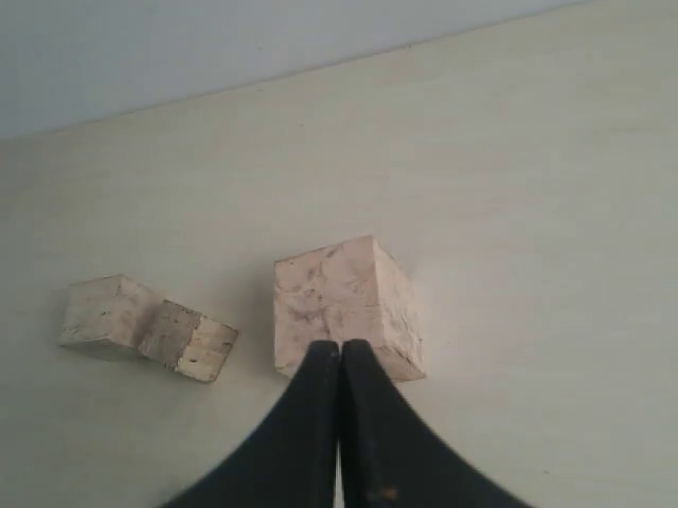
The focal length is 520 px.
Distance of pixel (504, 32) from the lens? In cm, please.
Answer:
Around 47.9 cm
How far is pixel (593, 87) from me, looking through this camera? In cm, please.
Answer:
Around 41.7 cm
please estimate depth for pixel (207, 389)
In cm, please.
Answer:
Around 45.1 cm
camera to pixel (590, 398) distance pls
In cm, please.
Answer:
Around 32.6 cm
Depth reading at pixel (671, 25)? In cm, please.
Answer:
Around 41.1 cm
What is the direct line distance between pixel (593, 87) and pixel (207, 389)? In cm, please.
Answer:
Around 40.4 cm
